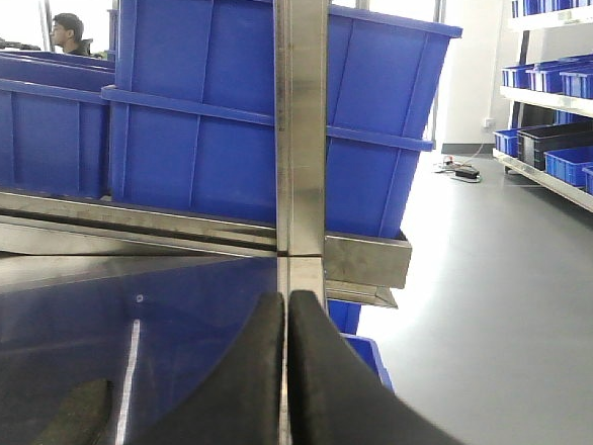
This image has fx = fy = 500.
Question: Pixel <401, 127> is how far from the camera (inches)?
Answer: 27.8 inches

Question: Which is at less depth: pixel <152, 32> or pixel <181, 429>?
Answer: Pixel <181, 429>

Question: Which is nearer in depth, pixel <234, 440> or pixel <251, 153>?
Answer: Pixel <234, 440>

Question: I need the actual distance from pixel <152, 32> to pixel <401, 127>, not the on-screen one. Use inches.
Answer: 14.4 inches

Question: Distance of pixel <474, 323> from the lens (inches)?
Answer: 85.6 inches

